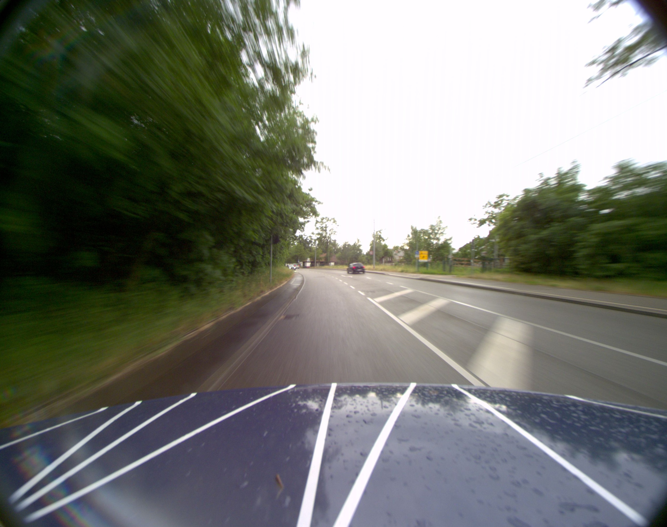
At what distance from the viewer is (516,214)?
15626 mm

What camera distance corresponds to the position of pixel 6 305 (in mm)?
3805

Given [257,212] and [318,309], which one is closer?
[257,212]

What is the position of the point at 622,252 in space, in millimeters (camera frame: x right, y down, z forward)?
(12550, -618, 10211)

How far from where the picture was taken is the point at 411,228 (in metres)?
40.1

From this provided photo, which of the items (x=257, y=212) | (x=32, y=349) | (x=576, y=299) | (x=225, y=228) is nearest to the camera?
(x=32, y=349)

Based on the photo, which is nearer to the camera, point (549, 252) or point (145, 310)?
point (145, 310)

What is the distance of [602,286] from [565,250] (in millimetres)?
2711

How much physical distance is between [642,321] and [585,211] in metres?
10.8

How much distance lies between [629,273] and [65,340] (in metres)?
17.5

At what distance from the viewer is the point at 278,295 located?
37.6ft

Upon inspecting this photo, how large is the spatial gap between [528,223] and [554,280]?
377cm

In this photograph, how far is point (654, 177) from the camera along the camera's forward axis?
860 centimetres

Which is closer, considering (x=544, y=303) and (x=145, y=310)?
(x=145, y=310)

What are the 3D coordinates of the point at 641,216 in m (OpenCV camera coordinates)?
(13.04, -2.10, 9.95)

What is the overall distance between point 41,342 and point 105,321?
1.27 m

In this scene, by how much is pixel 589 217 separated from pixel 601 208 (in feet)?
3.52

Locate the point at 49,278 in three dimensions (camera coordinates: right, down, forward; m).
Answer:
(-6.65, 0.29, 5.45)

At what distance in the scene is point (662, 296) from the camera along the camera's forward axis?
25.5 ft

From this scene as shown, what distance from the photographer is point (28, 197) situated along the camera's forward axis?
10.7 ft

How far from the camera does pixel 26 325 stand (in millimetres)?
3696

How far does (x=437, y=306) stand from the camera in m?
8.30

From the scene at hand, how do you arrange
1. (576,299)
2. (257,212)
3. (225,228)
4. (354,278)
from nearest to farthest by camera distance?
1. (257,212)
2. (225,228)
3. (576,299)
4. (354,278)
